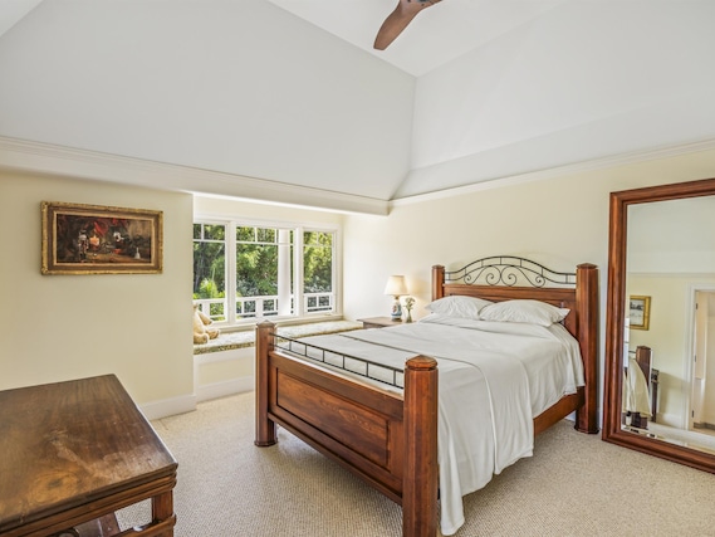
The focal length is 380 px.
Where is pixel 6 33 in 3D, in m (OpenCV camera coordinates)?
(-2.15, -1.44, 2.33)

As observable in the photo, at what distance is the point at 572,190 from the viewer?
3.55 meters

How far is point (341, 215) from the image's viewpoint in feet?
20.2

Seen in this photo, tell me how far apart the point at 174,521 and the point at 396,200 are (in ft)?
15.2

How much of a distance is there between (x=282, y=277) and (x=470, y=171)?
10.0 feet

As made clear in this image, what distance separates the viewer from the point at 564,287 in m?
3.60

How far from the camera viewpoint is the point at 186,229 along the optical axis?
3776mm

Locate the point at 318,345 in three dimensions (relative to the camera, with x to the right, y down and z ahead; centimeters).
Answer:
(-29, 58, 287)

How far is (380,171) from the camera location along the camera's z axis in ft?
15.5

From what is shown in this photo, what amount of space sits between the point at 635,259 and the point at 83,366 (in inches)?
184

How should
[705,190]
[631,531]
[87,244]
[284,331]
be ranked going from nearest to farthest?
[631,531] < [705,190] < [87,244] < [284,331]

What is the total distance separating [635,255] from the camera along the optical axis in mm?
3066

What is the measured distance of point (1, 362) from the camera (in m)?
2.92

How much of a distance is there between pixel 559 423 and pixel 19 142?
196 inches

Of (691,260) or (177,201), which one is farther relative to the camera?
(177,201)

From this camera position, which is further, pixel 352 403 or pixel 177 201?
pixel 177 201

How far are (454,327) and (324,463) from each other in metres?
1.69

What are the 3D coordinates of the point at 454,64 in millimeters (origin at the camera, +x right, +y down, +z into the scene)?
(903, -1898, 3533)

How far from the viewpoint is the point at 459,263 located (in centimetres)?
453

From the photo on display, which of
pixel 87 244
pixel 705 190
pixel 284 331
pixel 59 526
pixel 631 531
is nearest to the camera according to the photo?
pixel 59 526

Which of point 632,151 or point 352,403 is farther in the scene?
point 632,151

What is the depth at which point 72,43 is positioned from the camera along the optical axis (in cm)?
248

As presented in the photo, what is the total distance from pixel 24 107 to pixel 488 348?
146 inches
